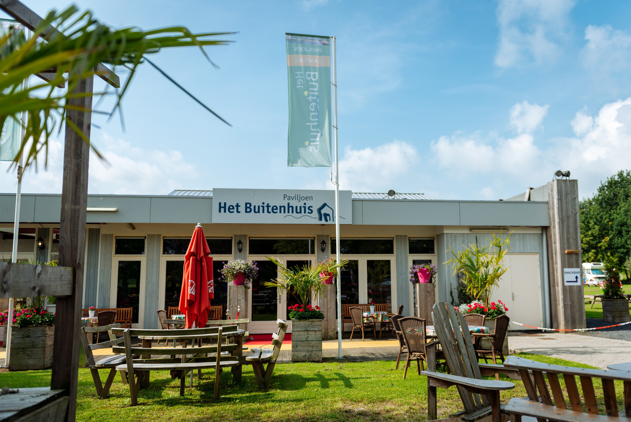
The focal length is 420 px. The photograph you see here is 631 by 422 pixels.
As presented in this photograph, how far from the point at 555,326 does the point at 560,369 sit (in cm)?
1102

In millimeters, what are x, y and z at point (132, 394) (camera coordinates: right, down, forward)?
(-2118, 2126, 4844)

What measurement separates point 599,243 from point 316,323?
141 feet

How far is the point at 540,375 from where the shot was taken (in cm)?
249

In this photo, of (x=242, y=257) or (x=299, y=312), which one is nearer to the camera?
(x=299, y=312)

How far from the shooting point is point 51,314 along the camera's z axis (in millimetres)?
7531

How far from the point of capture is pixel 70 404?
8.26ft

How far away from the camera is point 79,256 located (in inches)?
107

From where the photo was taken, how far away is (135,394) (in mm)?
4871

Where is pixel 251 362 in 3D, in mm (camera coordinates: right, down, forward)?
(-847, 2002, 5535)

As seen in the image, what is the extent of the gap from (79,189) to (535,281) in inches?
493

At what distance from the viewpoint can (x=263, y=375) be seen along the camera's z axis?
18.9ft

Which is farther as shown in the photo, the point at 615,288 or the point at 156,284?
the point at 615,288

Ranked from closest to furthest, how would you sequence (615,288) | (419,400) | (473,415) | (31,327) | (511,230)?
(473,415)
(419,400)
(31,327)
(511,230)
(615,288)

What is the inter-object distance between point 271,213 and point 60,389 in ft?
27.8

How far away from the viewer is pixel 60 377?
2.55m

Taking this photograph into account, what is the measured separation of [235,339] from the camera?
21.0 ft

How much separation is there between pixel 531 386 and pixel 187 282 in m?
5.01

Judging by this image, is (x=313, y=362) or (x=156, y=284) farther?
(x=156, y=284)

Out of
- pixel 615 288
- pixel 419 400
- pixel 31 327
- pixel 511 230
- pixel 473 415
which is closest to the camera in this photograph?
pixel 473 415

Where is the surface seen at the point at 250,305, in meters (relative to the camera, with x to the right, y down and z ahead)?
(-1.71, 2.51, 11.08)

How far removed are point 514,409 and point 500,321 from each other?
4.66 m

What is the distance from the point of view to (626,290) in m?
30.4
